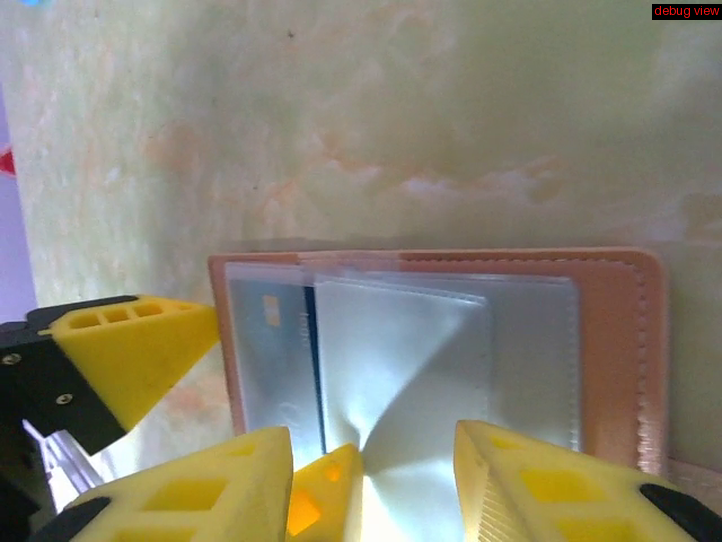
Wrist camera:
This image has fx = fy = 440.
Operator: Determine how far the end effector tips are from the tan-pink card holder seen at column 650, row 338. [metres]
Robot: 0.059
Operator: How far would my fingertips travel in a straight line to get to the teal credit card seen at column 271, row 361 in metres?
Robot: 0.081
